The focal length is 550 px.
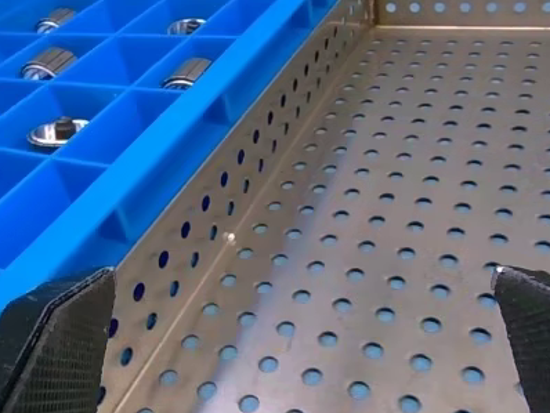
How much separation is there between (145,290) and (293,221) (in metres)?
0.076

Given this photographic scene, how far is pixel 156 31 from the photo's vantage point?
348mm

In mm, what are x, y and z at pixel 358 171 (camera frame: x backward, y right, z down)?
(-248, 37, -15)

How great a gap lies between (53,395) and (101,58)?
0.272 meters

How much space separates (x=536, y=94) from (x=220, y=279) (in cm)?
18.3

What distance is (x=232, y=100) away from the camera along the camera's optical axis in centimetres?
21.8

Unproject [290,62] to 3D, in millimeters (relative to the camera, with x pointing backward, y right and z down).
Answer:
(-256, 7, -66)

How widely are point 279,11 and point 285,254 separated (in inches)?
4.68

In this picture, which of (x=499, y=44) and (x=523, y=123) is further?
(x=499, y=44)

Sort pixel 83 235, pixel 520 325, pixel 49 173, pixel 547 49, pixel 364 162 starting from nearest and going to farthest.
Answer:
pixel 520 325 < pixel 83 235 < pixel 49 173 < pixel 364 162 < pixel 547 49

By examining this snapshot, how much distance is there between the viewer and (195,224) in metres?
0.195

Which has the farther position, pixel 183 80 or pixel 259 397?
pixel 183 80

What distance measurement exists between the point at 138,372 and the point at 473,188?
151 millimetres

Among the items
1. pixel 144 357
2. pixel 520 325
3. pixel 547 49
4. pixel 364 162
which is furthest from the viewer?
pixel 547 49

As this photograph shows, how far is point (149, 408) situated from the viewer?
164 mm

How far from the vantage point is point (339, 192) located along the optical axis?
23.7 centimetres

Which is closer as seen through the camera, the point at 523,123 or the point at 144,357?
the point at 144,357

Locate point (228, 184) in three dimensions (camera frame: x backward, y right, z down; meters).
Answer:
(-0.214, -0.018, -0.008)

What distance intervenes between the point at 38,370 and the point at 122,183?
0.338ft

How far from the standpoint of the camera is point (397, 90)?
0.299 metres

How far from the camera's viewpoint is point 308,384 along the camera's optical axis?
16.6 cm

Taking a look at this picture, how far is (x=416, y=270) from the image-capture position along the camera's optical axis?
0.197 m

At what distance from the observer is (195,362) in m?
0.176
